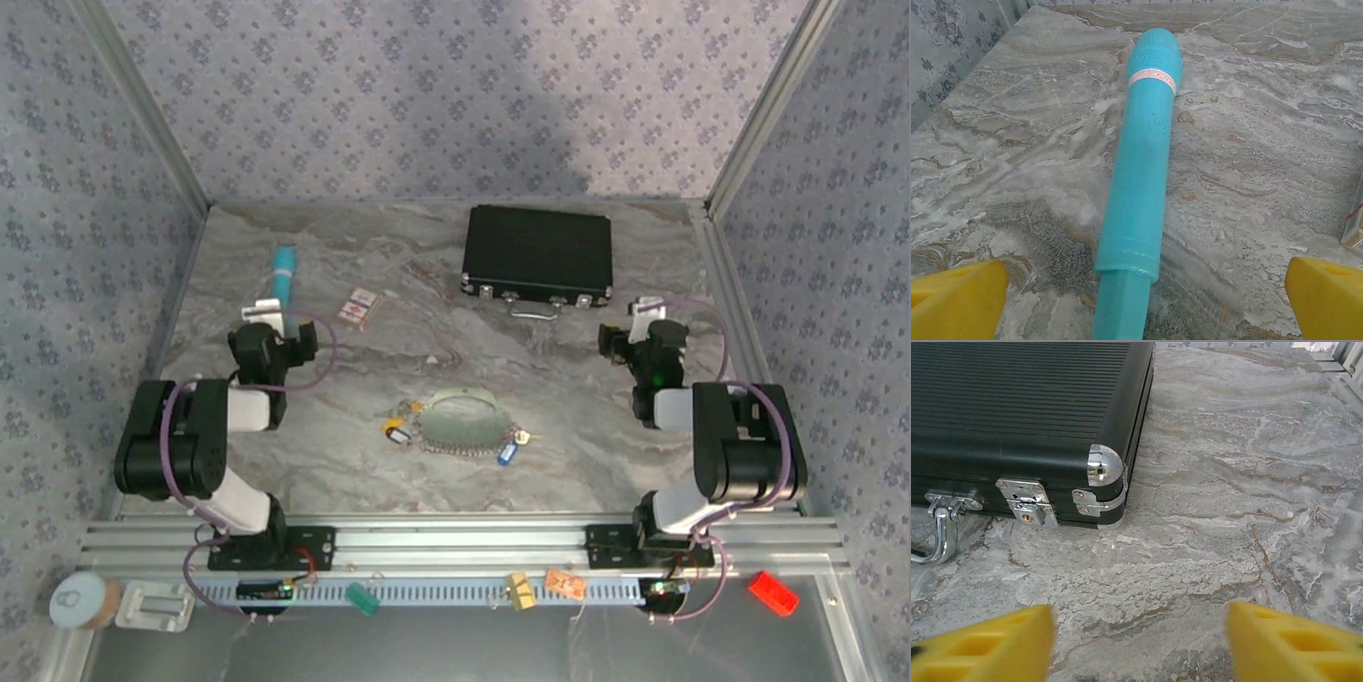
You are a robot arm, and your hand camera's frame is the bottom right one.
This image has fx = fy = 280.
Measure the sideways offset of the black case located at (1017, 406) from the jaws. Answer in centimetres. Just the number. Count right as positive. -7.3
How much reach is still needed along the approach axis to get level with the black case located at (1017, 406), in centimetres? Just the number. 10.6
